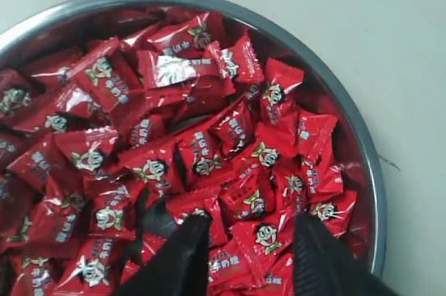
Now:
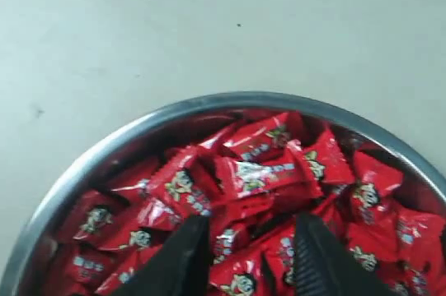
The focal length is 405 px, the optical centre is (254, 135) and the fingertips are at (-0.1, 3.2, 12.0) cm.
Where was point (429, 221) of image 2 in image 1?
[324, 120]
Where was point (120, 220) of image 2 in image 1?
[37, 104]
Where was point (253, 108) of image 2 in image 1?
[178, 6]
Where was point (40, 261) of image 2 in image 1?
out of view
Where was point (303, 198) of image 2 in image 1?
[217, 93]
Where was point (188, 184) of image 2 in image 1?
[108, 69]
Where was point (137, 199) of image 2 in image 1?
[56, 85]
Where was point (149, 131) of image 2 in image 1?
[73, 17]
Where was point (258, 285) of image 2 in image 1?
[169, 169]
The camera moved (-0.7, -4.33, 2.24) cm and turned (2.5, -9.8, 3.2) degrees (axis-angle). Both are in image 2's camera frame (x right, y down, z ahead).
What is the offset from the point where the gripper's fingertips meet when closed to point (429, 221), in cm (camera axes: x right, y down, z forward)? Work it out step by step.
In image 1: (324, 120)
Lens distortion: small
Without the rotation = (324, 120) rotated by (-2.5, 9.8, -3.2) degrees = (398, 131)
Shift in y = 131 - 221 = -90 px
Pixels from centre = 131 - 135 = -4 px
Depth = (focal length * move down - pixels from centre * move ahead) / shift = (405 * (-4.33) - (-4) * 2.24) / (-90) = (-1753.65 - (-8.96)) / (-90) = -1744.69 / (-90) = 19.4 cm
Right of the camera = (x - centre x) * depth / focal length = (429 - 254) * 19.4 / 405 = 8.4 cm
Down from the camera = (y - centre y) * depth / focal length = (221 - 135) * 19.4 / 405 = 4.1 cm
From the fingertips = (right, down, depth) - fingertips = (8.4, 4.1, 19.4) - (-0.1, 3.2, 12.0) = (8.5, 0.9, 7.4) cm
Between the fingers? no
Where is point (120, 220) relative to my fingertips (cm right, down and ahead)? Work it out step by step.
In image 1: (37, 104)
Lens distortion: small
Without the rotation = (37, 104) rotated by (-2.5, 9.8, -3.2) degrees = (119, 133)
Shift in y = 133 - 220 = -87 px
Pixels from centre = 133 - 135 = -2 px
Depth = (focal length * move down - pixels from centre * move ahead) / shift = (405 * (-4.33) - (-2) * 2.24) / (-87) = (-1753.65 - (-4.48)) / (-87) = -1749.17 / (-87) = 20.1 cm
Right of the camera = (x - centre x) * depth / focal length = (120 - 254) * 20.1 / 405 = -6.7 cm
Down from the camera = (y - centre y) * depth / focal length = (220 - 135) * 20.1 / 405 = 4.2 cm
From the fingertips = (right, down, depth) - fingertips = (-6.7, 4.2, 20.1) - (-0.1, 3.2, 12.0) = (-6.6, 1.0, 8.1) cm
Between the fingers? no
